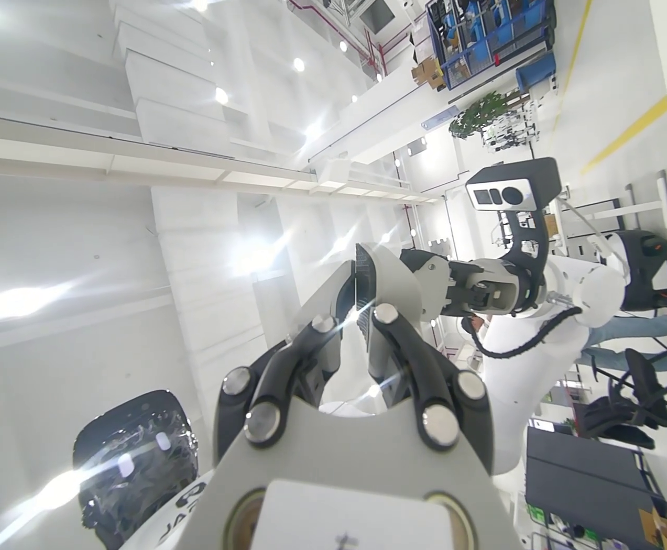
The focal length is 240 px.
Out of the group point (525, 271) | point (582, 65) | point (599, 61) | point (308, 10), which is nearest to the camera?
point (525, 271)

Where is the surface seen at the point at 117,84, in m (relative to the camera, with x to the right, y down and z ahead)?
(-3.029, -2.720, 3.381)

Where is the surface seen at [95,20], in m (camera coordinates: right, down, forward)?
(-3.234, -3.488, 3.165)

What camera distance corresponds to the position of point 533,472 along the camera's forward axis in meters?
3.714

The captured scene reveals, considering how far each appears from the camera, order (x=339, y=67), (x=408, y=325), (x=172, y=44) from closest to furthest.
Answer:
1. (x=408, y=325)
2. (x=172, y=44)
3. (x=339, y=67)

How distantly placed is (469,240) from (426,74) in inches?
172.54

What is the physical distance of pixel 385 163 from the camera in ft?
22.648

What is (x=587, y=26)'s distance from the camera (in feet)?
6.173

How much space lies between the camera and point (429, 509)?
0.049m

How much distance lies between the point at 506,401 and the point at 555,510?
5.478 m

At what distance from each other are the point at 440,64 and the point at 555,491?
22.712 feet

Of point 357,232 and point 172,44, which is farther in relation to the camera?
point 357,232

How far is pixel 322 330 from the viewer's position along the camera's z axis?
0.288ft

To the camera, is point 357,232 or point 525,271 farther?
point 357,232

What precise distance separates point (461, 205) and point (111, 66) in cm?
750.9

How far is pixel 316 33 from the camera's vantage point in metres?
5.023

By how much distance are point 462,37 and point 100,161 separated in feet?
17.796

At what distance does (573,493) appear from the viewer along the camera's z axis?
3.309m

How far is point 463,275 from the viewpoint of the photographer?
0.193 metres

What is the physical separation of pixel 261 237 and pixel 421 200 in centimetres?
502.1

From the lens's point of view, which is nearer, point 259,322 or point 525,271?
point 525,271

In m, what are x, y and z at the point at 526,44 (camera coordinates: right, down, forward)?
(2.830, -3.386, 2.911)

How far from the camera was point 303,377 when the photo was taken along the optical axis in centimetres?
8.2
